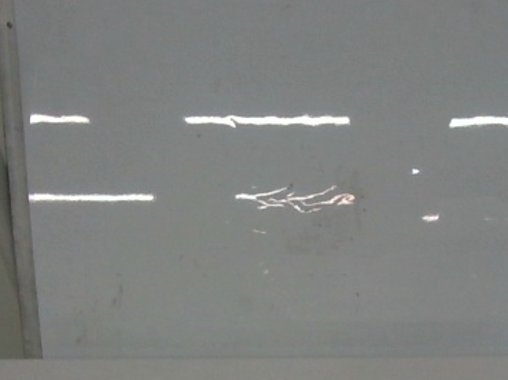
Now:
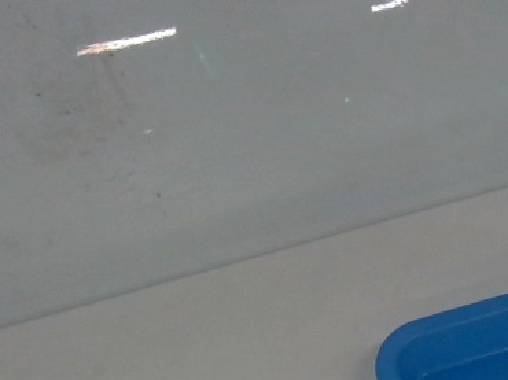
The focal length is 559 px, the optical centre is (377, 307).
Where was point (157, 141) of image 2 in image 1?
[369, 257]
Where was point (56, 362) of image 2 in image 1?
out of view
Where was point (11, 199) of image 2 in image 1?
[259, 273]
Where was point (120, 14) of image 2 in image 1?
[377, 174]
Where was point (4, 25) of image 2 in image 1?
[306, 167]
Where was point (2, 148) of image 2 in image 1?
[269, 239]
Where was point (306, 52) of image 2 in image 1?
[489, 222]
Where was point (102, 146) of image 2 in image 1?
[332, 252]
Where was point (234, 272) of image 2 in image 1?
[395, 362]
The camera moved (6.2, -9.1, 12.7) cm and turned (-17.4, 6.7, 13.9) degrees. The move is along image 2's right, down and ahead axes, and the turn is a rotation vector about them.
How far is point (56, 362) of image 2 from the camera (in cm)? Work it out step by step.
Same point in image 1: out of view, so can't triangulate
Depth by eye ≈ 42.5 cm
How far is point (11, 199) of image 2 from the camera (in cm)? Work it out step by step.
Same point in image 1: (259, 273)
Lens distortion: small
Corrected for the turn = (259, 273) rotated by (17.4, -6.7, -13.9) degrees = (152, 133)
Shift in x = 152 - 11 = 141 px
Pixels from centre = 152 - 377 = -225 px
Depth = (focal length * move right - pixels from centre * move ahead) / shift = (559 * 6.2 - (-225) * 12.7) / 141 = (3465.8 - (-2857.5)) / 141 = 6323.3 / 141 = 44.8 cm
